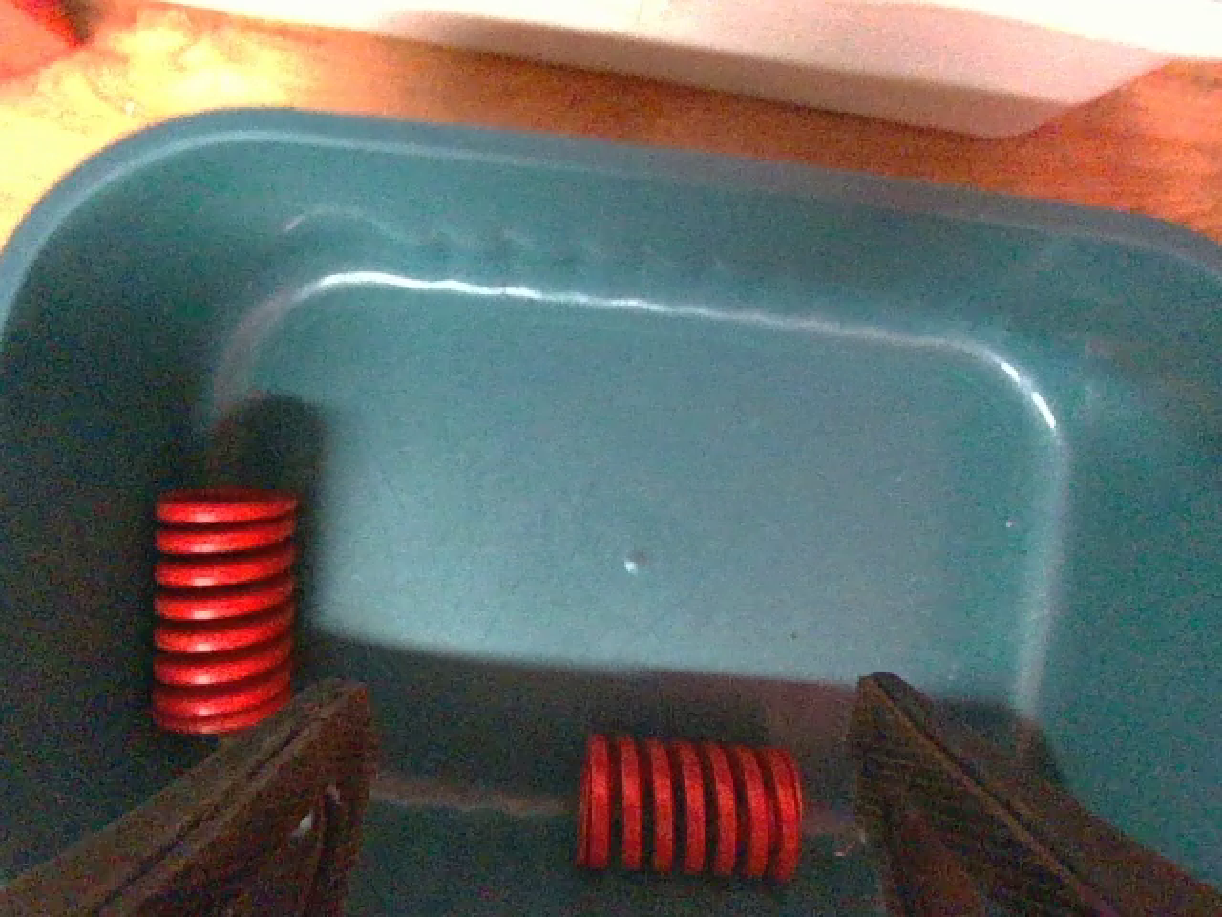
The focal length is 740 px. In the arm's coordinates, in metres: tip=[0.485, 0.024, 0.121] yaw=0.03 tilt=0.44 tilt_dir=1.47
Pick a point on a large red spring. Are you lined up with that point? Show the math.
Large red spring: at (222, 635)
Spot straight below the gripper: (595, 572)
Error right in the image ≈ -0.082 m
Error up in the image ≈ -0.008 m
Image right, in the arm's axes = (cos(yaw), sin(yaw)) = (cos(0.03), sin(0.03)) = (1.000, 0.030)
Image up, in the arm's axes = (-sin(yaw), cos(yaw)) = (-0.030, 1.000)
Move = error right × image right + error up × image up = -0.082 × (1.000, 0.030) + (-0.008) × (-0.030, 1.000) = (-0.082, -0.010) m
Goal = tip + move = (0.485, 0.024) + (-0.082, -0.010) = (0.403, 0.014) m
Distance to move = √((-0.082)² + (-0.010)²) = 0.083 m
Lined up (within 0.02 m)? 0.083 ≥ 0.02, so no
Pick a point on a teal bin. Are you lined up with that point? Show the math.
Teal bin: at (669, 444)
Spot straight below the gripper: (595, 572)
Error right in the image ≈ 0.019 m
Error up in the image ≈ 0.032 m
Image right, in the arm's axes = (cos(yaw), sin(yaw)) = (cos(0.03), sin(0.03)) = (1.000, 0.030)
Image up, in the arm's axes = (-sin(yaw), cos(yaw)) = (-0.030, 1.000)
Move = error right × image right + error up × image up = 0.019 × (1.000, 0.030) + 0.032 × (-0.030, 1.000) = (0.018, 0.033) m
Goal = tip + move = (0.485, 0.024) + (0.018, 0.033) = (0.503, 0.057) m
Distance to move = √(0.018² + 0.033²) = 0.038 m
Lined up (within 0.02 m)? 0.038 ≥ 0.02, so no
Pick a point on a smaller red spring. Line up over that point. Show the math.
Smaller red spring: at (690, 807)
Spot straight below the gripper: (595, 572)
Error right in the image ≈ 0.021 m
Error up in the image ≈ -0.050 m
Image right, in the arm's axes = (cos(yaw), sin(yaw)) = (cos(0.03), sin(0.03)) = (1.000, 0.030)
Image up, in the arm's axes = (-sin(yaw), cos(yaw)) = (-0.030, 1.000)
Move = error right × image right + error up × image up = 0.021 × (1.000, 0.030) + (-0.050) × (-0.030, 1.000) = (0.023, -0.049) m
Goal = tip + move = (0.485, 0.024) + (0.023, -0.049) = (0.508, -0.025) m
Distance to move = √(0.023² + (-0.049)²) = 0.054 m
Lined up before the move (within 0.02 m)? 0.054 ≥ 0.02, so no
